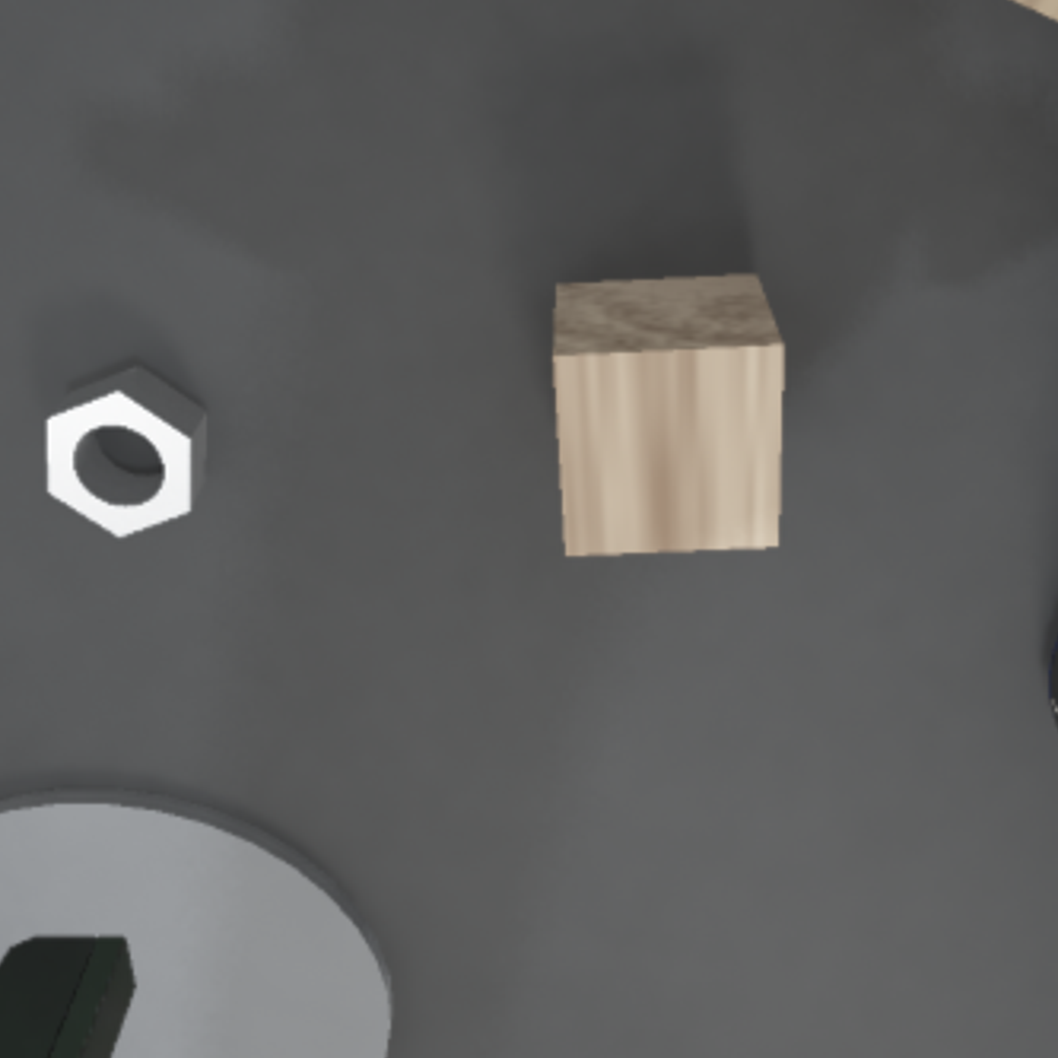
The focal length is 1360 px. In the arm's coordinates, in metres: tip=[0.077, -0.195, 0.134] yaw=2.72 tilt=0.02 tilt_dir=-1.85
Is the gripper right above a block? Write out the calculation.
Block: at (668, 414)
Where the gripper would land: (639, 452)
Error right in the picture ≈ 0.003 m
Error up in the picture ≈ 0.006 m
Picture right, in the arm's axes = (cos(yaw), sin(yaw)) = (cos(2.72), sin(2.72)) = (-0.912, 0.409)
Picture up, in the arm's axes = (-sin(yaw), cos(yaw)) = (-0.409, -0.912)
Move = error right * picture right + error up * picture up = 0.003 * (-0.912, 0.409) + 0.006 * (-0.409, -0.912) = (-0.005, -0.004) m
Target = tip + move = (0.077, -0.195) + (-0.005, -0.004) = (0.072, -0.199) m
Length of the move = sqrt((-0.005)^2 + (-0.004)^2) = 0.006 m
Lined up (within 0.02 m)? 0.006 < 0.02, so yes
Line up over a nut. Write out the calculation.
Nut: at (112, 484)
Where the gripper would land: (639, 452)
Error right in the picture ≈ -0.074 m
Error up in the picture ≈ -0.017 m
Picture right, in the arm's axes = (cos(yaw), sin(yaw)) = (cos(2.72), sin(2.72)) = (-0.912, 0.409)
Picture up, in the arm's axes = (-sin(yaw), cos(yaw)) = (-0.409, -0.912)
Move = error right * picture right + error up * picture up = -0.074 * (-0.912, 0.409) + (-0.017) * (-0.409, -0.912) = (0.074, -0.015) m
Target = tip + move = (0.077, -0.195) + (0.074, -0.015) = (0.151, -0.210) m
Length of the move = sqrt(0.074^2 + (-0.015)^2) = 0.076 m
Lined up before moving (within 0.02 m)? 0.076 >= 0.02, so no
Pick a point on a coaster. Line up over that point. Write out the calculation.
Coaster: at (211, 954)
Where the gripper would land: (639, 452)
Error right in the picture ≈ -0.070 m
Error up in the picture ≈ -0.110 m
Picture right, in the arm's axes = (cos(yaw), sin(yaw)) = (cos(2.72), sin(2.72)) = (-0.912, 0.409)
Picture up, in the arm's axes = (-sin(yaw), cos(yaw)) = (-0.409, -0.912)
Move = error right * picture right + error up * picture up = -0.070 * (-0.912, 0.409) + (-0.110) * (-0.409, -0.912) = (0.109, 0.072) m
Target = tip + move = (0.077, -0.195) + (0.109, 0.072) = (0.186, -0.123) m
Length of the move = sqrt(0.109^2 + 0.072^2) = 0.131 m
Lined up before moving (within 0.02 m)? 0.131 >= 0.02, so no
